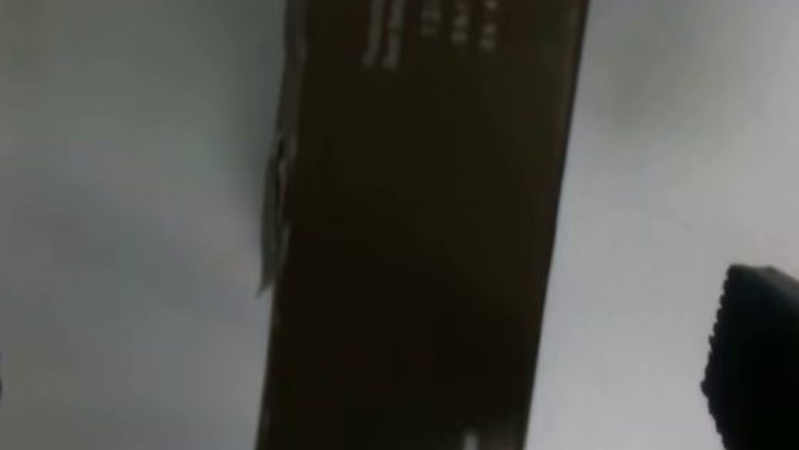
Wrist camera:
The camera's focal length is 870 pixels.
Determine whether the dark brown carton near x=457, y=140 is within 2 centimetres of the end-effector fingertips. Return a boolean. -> False
